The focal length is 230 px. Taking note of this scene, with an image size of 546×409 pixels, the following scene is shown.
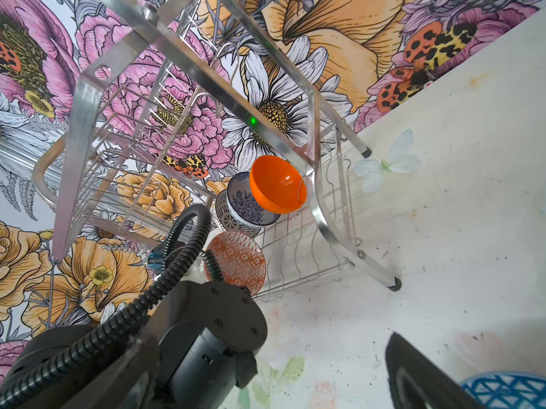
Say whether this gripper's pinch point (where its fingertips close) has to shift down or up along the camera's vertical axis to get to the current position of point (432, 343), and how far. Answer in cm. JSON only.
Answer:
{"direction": "down", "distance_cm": 7.4}

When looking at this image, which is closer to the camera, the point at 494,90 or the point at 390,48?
the point at 494,90

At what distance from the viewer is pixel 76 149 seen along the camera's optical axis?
15.9cm

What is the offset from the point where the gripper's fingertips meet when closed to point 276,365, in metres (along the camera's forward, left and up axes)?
(0.256, -0.007, -0.182)

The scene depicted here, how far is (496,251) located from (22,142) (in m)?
1.072

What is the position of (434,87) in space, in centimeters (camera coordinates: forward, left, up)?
(37.5, -25.6, 17.2)

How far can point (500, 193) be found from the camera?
0.789 ft

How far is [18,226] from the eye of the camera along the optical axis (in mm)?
654

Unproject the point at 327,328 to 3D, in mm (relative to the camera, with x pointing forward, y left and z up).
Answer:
(313, -76, -163)

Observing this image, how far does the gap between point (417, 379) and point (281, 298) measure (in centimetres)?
35.8

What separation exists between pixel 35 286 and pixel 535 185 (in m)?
1.034

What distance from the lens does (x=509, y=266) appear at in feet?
0.680

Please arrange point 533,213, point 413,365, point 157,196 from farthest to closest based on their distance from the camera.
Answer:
point 157,196, point 533,213, point 413,365

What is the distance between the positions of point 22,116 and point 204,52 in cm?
56.3

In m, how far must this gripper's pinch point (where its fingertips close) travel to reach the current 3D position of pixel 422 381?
0.054

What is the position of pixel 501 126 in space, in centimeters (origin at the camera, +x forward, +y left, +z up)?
(27.1, -26.4, 8.3)

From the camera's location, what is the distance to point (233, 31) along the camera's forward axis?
39.2 cm

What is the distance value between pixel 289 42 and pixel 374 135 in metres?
0.210

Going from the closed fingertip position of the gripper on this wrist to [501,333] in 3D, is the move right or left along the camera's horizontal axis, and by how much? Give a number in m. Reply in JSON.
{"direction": "right", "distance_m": 0.196}

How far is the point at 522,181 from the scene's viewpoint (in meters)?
0.232

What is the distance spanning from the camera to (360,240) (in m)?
0.340

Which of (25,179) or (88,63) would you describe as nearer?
(88,63)

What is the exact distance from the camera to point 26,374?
0.428ft

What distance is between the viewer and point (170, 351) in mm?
125

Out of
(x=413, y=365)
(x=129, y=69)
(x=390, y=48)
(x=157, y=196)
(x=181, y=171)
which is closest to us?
(x=413, y=365)

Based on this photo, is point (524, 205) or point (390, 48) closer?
point (524, 205)

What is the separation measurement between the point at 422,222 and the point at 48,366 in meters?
0.357
